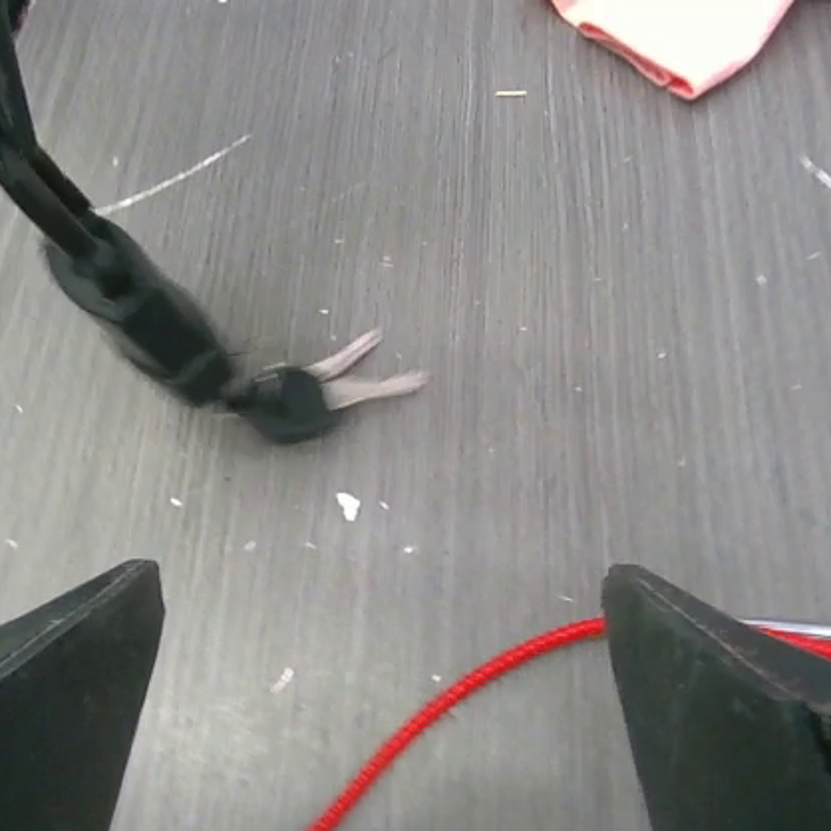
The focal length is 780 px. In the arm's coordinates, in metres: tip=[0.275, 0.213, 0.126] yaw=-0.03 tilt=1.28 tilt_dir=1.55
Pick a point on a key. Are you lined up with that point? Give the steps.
Key: pixel (289, 402)
Where the gripper would land if lowered vertically: (386, 680)
Offset right in the picture ~ -0.034 m
Offset up in the picture ~ 0.091 m
Picture right, in the arm's axes = (cos(yaw), sin(yaw)) = (cos(-0.03), sin(-0.03)) = (1.000, -0.030)
Picture up, in the arm's axes = (-sin(yaw), cos(yaw)) = (0.030, 1.000)
Move = offset right * picture right + offset up * picture up = -0.034 * (1.000, -0.030) + 0.091 * (0.030, 1.000) = (-0.031, 0.092) m
Target = tip + move = (0.275, 0.213) + (-0.031, 0.092) = (0.244, 0.305) m
Length of the move = sqrt((-0.031)**2 + 0.092**2) = 0.097 m
Lined up (within 0.02 m)? 0.097 >= 0.02, so no
